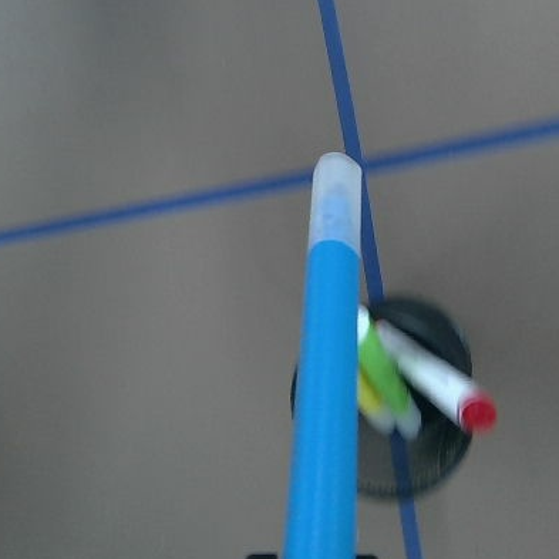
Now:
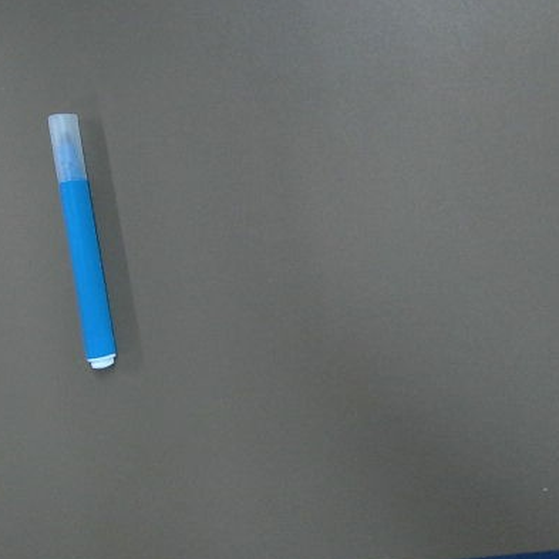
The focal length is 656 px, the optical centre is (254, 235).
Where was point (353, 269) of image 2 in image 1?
out of view
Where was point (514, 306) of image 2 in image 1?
out of view
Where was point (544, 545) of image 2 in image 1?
out of view
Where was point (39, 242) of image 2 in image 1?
out of view
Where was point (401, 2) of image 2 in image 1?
out of view
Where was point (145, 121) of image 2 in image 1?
out of view
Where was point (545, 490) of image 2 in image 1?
out of view
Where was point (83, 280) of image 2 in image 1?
out of view
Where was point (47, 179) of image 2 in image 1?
out of view
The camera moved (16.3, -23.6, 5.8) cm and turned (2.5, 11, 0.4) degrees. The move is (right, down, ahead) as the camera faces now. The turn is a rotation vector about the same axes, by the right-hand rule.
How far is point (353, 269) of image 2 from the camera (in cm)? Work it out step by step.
In image 1: out of view, so can't triangulate
Depth ≈ 32.9 cm
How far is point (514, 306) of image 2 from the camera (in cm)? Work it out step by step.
In image 1: out of view, so can't triangulate
Depth ≈ 31.7 cm
